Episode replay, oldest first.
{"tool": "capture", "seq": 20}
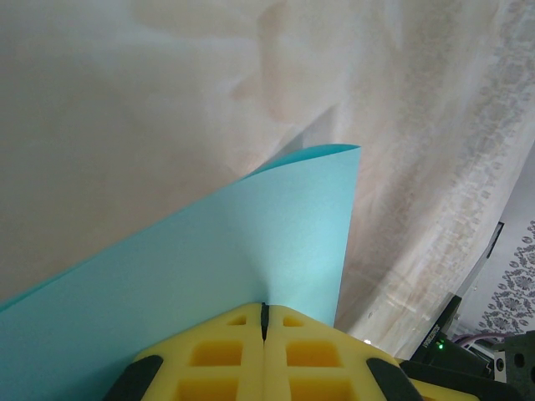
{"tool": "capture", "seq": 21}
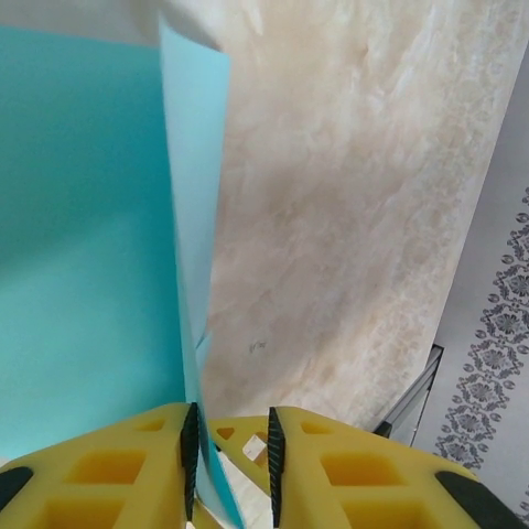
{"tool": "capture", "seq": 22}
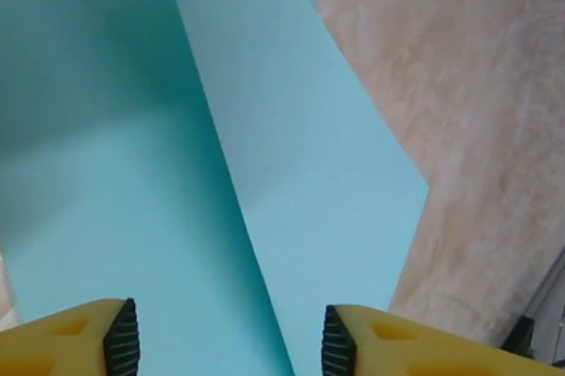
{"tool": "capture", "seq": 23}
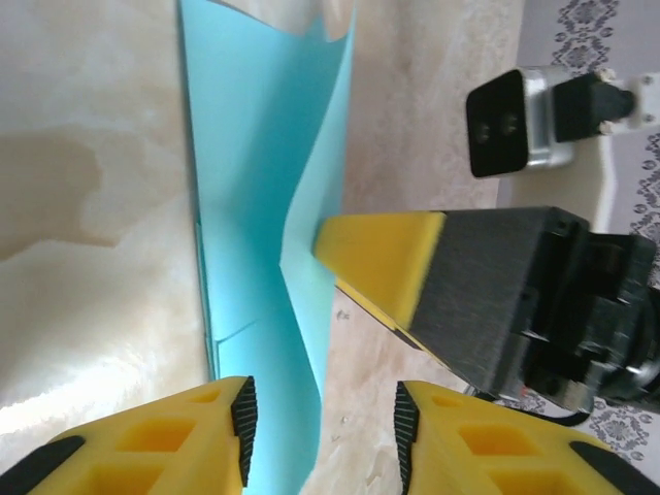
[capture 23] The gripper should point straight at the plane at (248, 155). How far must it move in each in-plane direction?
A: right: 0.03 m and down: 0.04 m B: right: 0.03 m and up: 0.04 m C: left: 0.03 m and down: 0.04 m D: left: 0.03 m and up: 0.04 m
D

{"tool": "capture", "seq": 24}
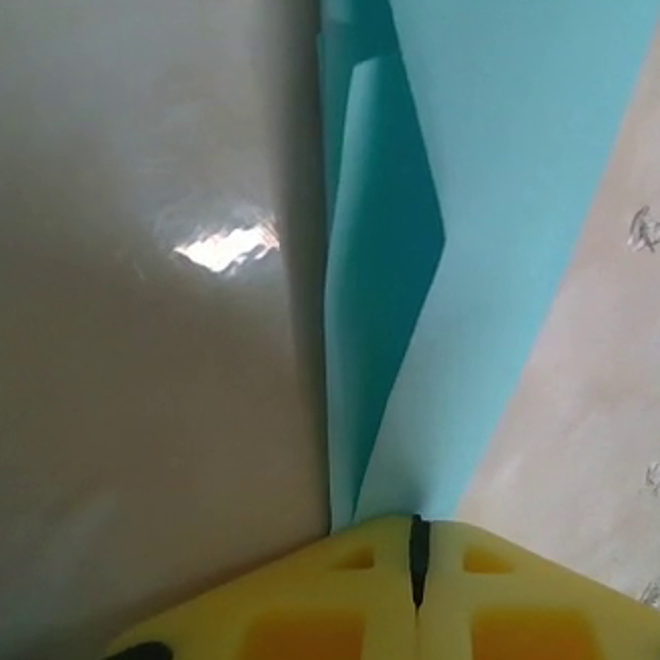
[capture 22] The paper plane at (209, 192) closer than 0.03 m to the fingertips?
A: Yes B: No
B

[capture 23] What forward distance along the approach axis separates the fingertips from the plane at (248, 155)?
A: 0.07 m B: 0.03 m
A

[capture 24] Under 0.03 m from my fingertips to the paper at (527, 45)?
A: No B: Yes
A

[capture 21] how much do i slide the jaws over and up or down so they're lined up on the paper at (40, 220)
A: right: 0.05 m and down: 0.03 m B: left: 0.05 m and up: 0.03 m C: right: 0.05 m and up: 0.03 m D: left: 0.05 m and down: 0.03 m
B

